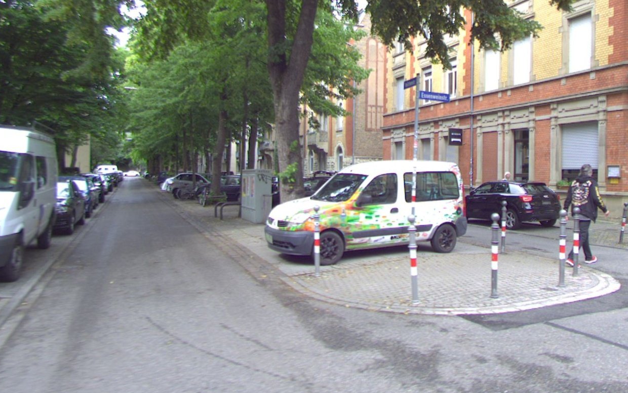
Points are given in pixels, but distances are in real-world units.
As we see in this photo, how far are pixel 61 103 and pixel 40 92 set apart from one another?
1.86 metres

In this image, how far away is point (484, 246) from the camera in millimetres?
10837

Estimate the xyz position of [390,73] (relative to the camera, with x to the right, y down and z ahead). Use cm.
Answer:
(483, -738, 3073)

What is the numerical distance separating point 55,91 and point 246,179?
19883mm

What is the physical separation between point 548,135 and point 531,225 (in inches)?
183

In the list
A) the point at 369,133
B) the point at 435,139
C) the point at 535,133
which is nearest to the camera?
the point at 535,133

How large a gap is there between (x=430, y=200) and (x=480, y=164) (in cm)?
1436

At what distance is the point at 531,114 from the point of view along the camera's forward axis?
19518 millimetres

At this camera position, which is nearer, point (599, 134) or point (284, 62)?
point (284, 62)

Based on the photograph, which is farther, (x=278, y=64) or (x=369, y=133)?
(x=369, y=133)

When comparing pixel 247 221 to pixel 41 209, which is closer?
pixel 41 209

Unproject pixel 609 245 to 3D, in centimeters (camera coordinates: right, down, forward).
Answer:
(706, 114, 1155)

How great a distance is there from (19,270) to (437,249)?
7.12 meters

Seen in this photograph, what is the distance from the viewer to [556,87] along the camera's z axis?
60.1ft

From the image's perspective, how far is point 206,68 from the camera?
1578 centimetres

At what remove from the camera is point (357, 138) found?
124 feet

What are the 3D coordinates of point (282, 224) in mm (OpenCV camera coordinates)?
(-527, 460, 8778)

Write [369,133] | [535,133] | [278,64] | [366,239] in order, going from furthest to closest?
[369,133]
[535,133]
[278,64]
[366,239]

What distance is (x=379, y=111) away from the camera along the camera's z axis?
38085 millimetres

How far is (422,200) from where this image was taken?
30.5 ft

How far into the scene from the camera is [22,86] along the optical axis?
28.0 m

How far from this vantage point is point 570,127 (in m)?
18.0

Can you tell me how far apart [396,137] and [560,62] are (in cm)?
1287
